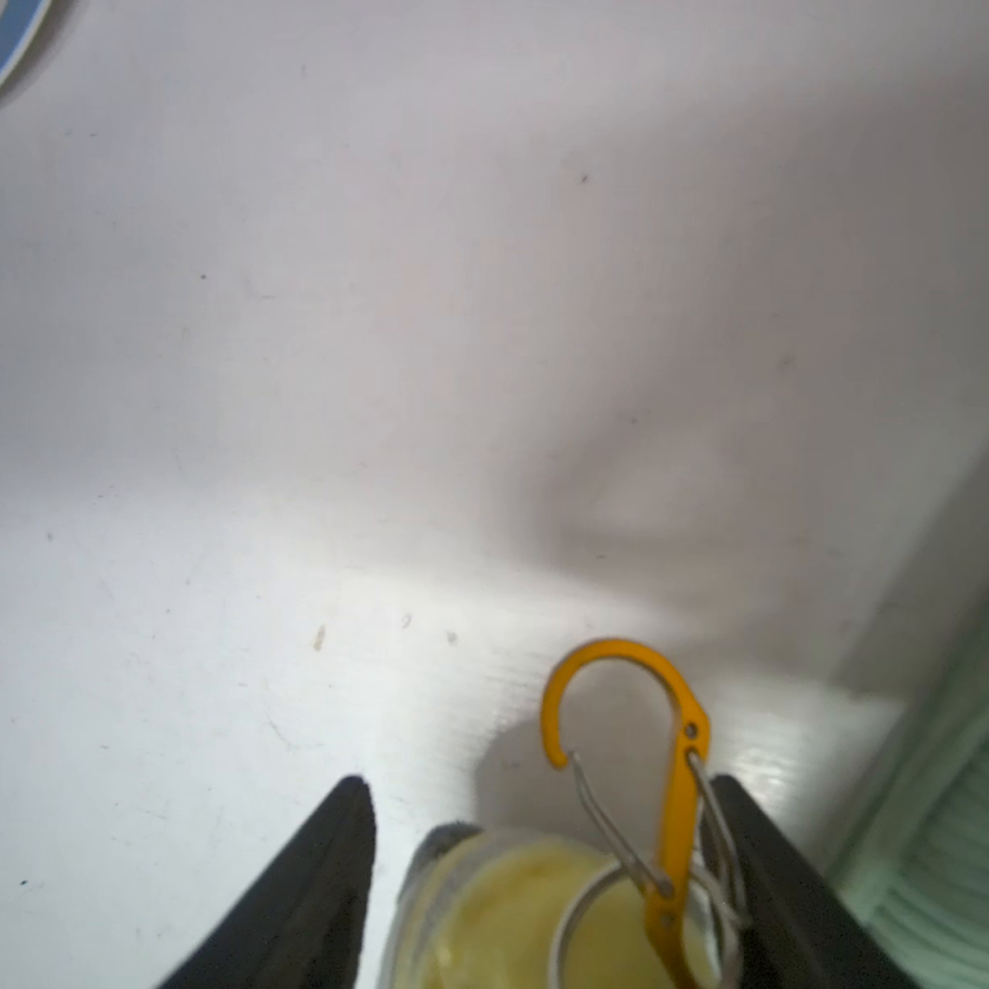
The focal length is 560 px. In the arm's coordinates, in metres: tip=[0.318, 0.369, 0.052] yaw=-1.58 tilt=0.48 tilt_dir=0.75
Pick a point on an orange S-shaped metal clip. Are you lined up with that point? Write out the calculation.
Orange S-shaped metal clip: at (662, 883)
Going straight down, the gripper lands at: (594, 700)
Gap right in the picture ~ 0.020 m
Gap up in the picture ~ -0.018 m
Picture right, in the arm's axes = (cos(yaw), sin(yaw)) = (cos(-1.58), sin(-1.58)) = (-0.009, -1.000)
Picture up, in the arm's axes = (-sin(yaw), cos(yaw)) = (1.000, -0.009)
Move = gap right * picture right + gap up * picture up = 0.020 * (-0.009, -1.000) + (-0.018) * (1.000, -0.009) = (-0.018, -0.020) m
New position = tip + move = (0.318, 0.369) + (-0.018, -0.020) = (0.300, 0.349) m
Length of the move = sqrt((-0.018)**2 + (-0.020)**2) = 0.027 m
Lined up (within 0.02 m)? 0.027 >= 0.02, so no
